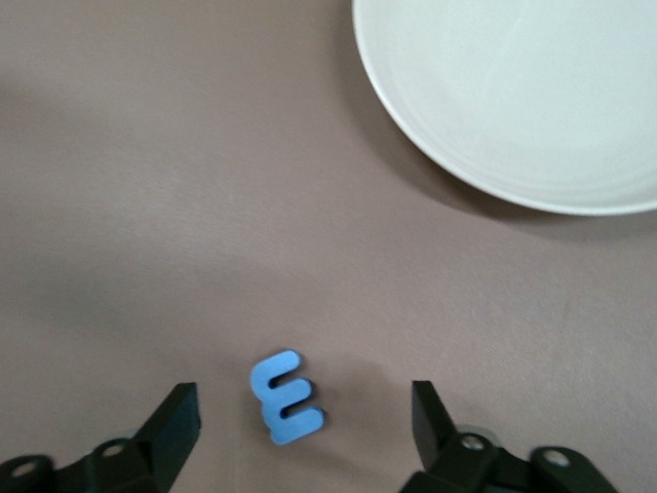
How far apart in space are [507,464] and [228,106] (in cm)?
19.9

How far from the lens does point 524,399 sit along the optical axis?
18.0cm

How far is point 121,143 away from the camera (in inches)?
8.32

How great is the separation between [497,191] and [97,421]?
0.213 meters

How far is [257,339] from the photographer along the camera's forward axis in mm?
191

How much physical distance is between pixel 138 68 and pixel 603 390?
11.26 inches

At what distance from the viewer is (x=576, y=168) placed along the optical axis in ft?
0.611

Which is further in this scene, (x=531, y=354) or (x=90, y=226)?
(x=90, y=226)

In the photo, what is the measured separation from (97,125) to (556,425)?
0.274m

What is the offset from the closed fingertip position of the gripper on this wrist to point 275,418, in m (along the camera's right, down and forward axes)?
(-0.014, 0.017, 0.014)

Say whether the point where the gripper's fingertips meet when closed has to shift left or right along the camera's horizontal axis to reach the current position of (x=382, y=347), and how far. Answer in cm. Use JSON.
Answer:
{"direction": "right", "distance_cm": 3.5}

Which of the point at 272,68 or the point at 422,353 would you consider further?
the point at 272,68

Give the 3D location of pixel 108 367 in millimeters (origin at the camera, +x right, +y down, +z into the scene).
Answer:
(-109, 58, 192)

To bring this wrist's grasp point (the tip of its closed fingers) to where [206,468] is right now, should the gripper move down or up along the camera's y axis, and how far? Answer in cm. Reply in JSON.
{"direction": "down", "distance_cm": 4.2}

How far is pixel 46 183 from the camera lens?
0.210 metres

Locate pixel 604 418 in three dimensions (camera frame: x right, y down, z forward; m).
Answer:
(0.123, 0.077, 0.177)

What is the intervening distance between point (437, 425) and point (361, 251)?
9.4cm

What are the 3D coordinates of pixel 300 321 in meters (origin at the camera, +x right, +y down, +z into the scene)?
(-0.015, 0.035, 0.191)

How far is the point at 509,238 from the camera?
192mm

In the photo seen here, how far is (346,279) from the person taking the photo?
0.193 metres

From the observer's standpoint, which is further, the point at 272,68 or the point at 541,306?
the point at 272,68

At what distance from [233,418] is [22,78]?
0.721ft

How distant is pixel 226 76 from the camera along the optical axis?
21.4 centimetres

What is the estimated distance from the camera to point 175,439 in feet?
0.420

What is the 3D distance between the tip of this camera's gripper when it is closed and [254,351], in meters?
0.038
